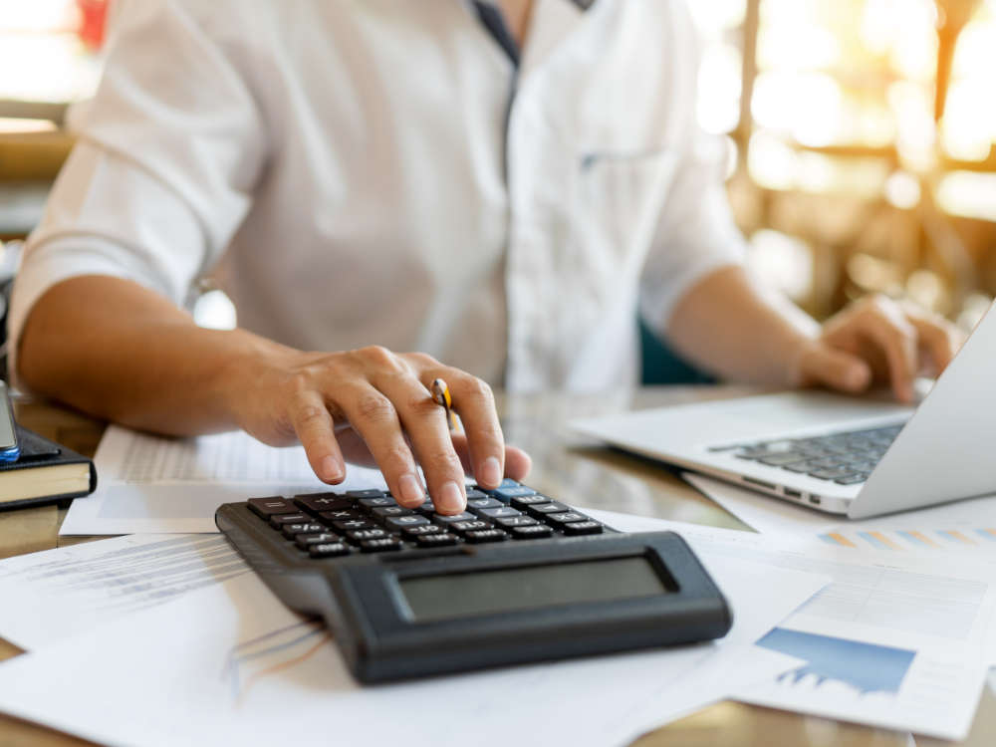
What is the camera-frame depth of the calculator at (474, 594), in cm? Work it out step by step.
Edges: (216, 513), (733, 620)
Actual size across the view: about 19.3 cm
Size in the image = sqrt((733 - 216)^2 + (620 - 513)^2) = 528 px
Focal length: about 1060 px
Distance = focal length * actual size / size in the image = 1060 * 19.3 / 528 = 38.7 cm
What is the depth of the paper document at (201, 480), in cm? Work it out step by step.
Edges: (84, 497), (384, 486)
Actual size across the view: about 17.8 cm
Size in the image = sqrt((384 - 84)^2 + (497 - 486)^2) = 300 px
Distance = focal length * actual size / size in the image = 1060 * 17.8 / 300 = 62.9 cm
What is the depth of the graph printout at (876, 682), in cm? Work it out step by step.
Edges: (757, 646), (983, 684)
Actual size across the view: about 8.2 cm
Size in the image = sqrt((983 - 757)^2 + (684 - 646)^2) = 229 px
Distance = focal length * actual size / size in the image = 1060 * 8.2 / 229 = 38.0 cm
